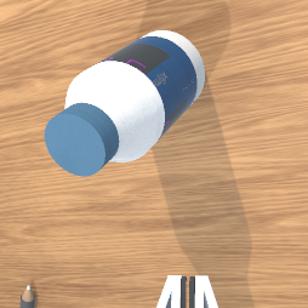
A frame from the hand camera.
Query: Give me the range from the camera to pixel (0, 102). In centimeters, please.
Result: 36.5 cm
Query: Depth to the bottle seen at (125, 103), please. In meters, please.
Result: 0.220 m
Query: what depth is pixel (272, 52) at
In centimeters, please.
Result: 26.8 cm
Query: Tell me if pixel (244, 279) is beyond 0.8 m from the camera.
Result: no
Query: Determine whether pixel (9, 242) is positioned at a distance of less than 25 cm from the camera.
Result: no
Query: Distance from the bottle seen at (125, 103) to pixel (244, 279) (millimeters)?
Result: 191 mm
